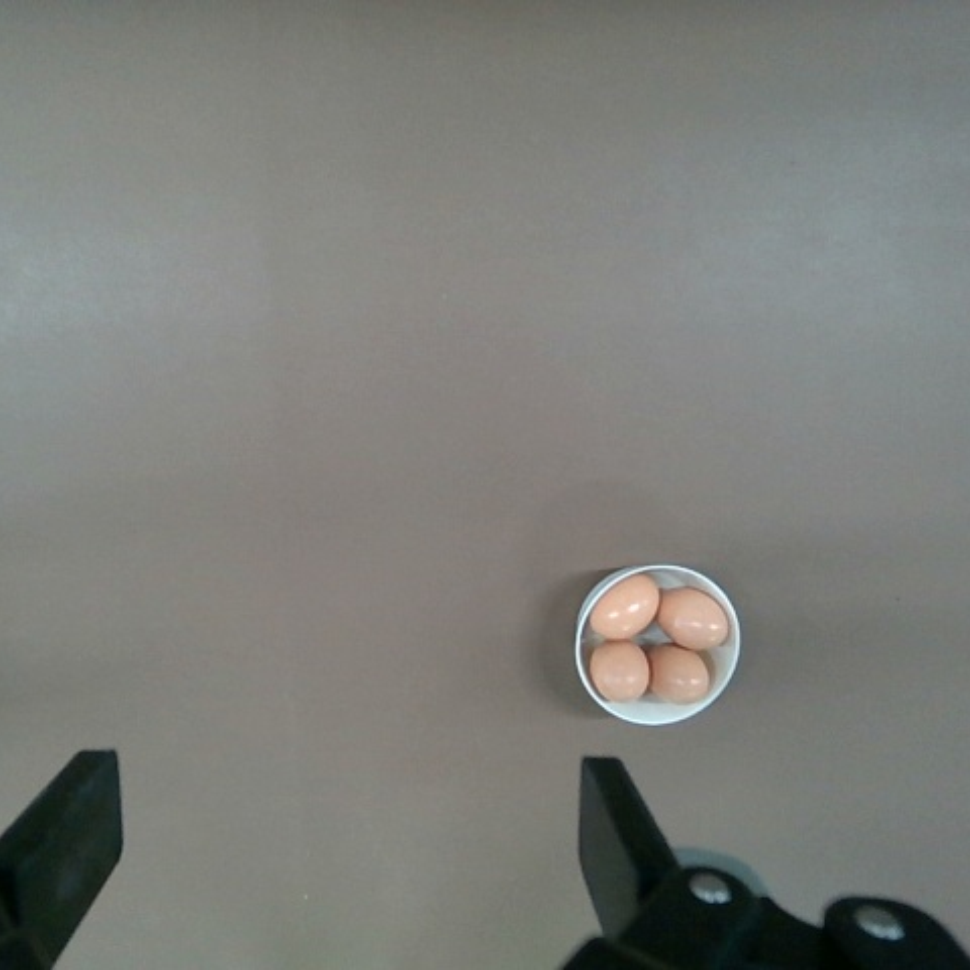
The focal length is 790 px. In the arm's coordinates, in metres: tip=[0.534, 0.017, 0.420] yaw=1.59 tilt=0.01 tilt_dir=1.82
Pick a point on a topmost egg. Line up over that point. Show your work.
Topmost egg: pixel (627, 607)
Where the gripper would land: (383, 503)
Gap right in the image: about 0.175 m
Gap up in the image: about -0.072 m
Image right, in the arm's axes = (cos(yaw), sin(yaw)) = (cos(1.59), sin(1.59)) = (-0.019, 1.000)
Image up, in the arm's axes = (-sin(yaw), cos(yaw)) = (-1.000, -0.019)
Move = gap right * image right + gap up * image up = 0.175 * (-0.019, 1.000) + (-0.072) * (-1.000, -0.019) = (0.069, 0.176) m
Goal = tip + move = (0.534, 0.017) + (0.069, 0.176) = (0.603, 0.193) m
Length of the move = sqrt(0.069^2 + 0.176^2) = 0.189 m
Lined up before the move (within 0.02 m)? 0.189 >= 0.02, so no
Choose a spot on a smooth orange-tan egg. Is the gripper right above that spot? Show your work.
Smooth orange-tan egg: pixel (617, 665)
Where the gripper would land: (383, 503)
Gap right in the image: about 0.168 m
Gap up in the image: about -0.115 m
Image right, in the arm's axes = (cos(yaw), sin(yaw)) = (cos(1.59), sin(1.59)) = (-0.019, 1.000)
Image up, in the arm's axes = (-sin(yaw), cos(yaw)) = (-1.000, -0.019)
Move = gap right * image right + gap up * image up = 0.168 * (-0.019, 1.000) + (-0.115) * (-1.000, -0.019) = (0.112, 0.170) m
Goal = tip + move = (0.534, 0.017) + (0.112, 0.170) = (0.646, 0.187) m
Length of the move = sqrt(0.112^2 + 0.170^2) = 0.204 m
Lined up (within 0.02 m)? 0.204 >= 0.02, so no
